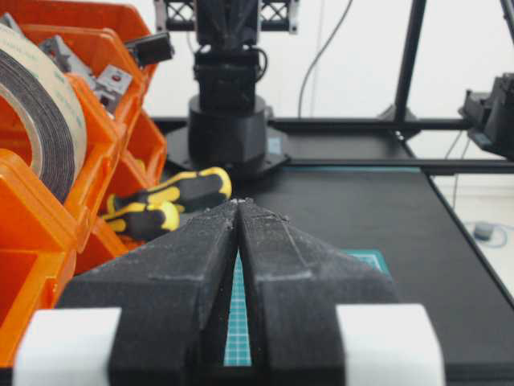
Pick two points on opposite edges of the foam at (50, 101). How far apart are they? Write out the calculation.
Actual size: about 2.9 cm
Opposite edges: (18, 116), (73, 92)
Size in the image = sqrt((73 - 18)^2 + (116 - 92)^2) = 60 px
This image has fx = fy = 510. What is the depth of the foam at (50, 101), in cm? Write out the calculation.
Distance = focal length * actual size / size in the image = 510 * 2.9 / 60 = 24.6 cm
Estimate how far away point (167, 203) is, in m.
0.379
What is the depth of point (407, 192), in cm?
75.7
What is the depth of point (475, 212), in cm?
204.9
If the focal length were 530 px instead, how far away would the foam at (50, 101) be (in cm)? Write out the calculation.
Distance = focal length * actual size / size in the image = 530 * 2.9 / 60 = 25.6 cm
